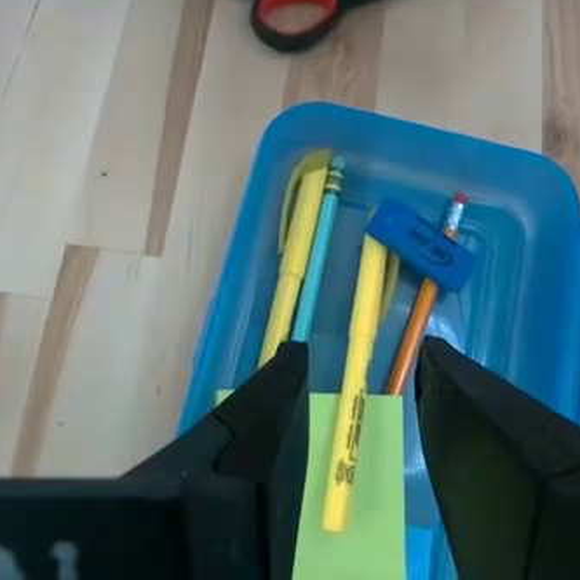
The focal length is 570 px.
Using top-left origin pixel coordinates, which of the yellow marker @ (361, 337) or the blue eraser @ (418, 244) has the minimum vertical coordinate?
the blue eraser
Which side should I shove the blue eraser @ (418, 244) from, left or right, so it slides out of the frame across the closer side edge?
left
